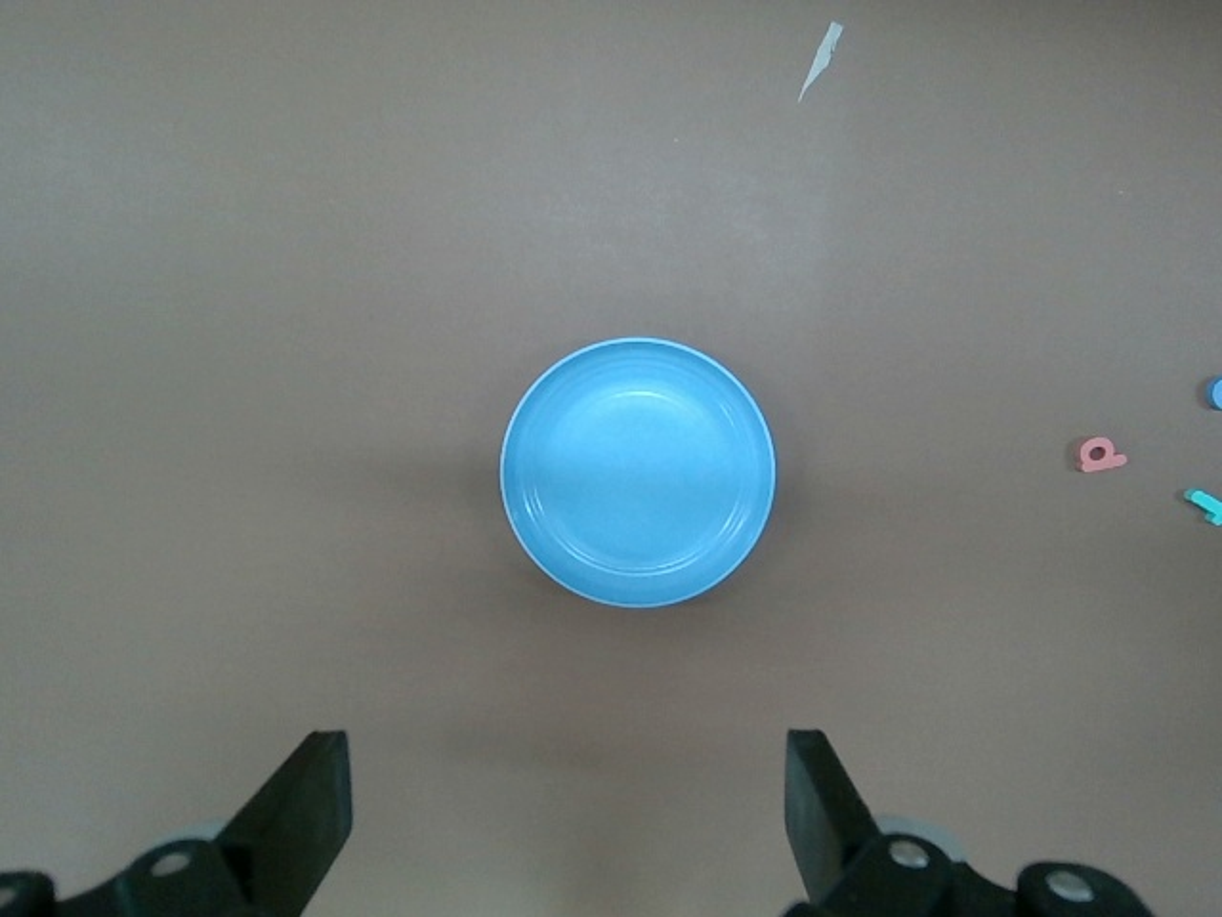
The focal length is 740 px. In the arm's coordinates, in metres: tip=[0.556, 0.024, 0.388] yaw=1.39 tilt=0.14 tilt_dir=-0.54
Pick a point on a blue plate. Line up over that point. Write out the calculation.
Blue plate: pixel (638, 463)
Going straight down, the gripper lands at: (628, 436)
Gap right in the picture: about 0.008 m
Gap up in the picture: about -0.020 m
Picture right, in the arm's axes = (cos(yaw), sin(yaw)) = (cos(1.39), sin(1.39)) = (0.180, 0.984)
Picture up, in the arm's axes = (-sin(yaw), cos(yaw)) = (-0.984, 0.180)
Move = gap right * picture right + gap up * picture up = 0.008 * (0.180, 0.984) + (-0.020) * (-0.984, 0.180) = (0.021, 0.004) m
Goal = tip + move = (0.556, 0.024) + (0.021, 0.004) = (0.577, 0.028) m
Length of the move = sqrt(0.021^2 + 0.004^2) = 0.021 m
Lined up already (within 0.02 m)? 0.021 >= 0.02, so no
